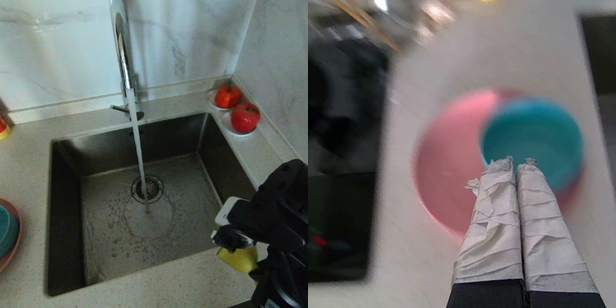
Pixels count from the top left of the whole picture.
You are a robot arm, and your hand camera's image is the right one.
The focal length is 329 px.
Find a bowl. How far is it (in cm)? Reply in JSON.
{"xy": [540, 135], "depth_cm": 40.2}
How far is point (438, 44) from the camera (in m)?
0.513
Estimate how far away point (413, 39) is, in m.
0.520
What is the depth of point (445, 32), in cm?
52.2
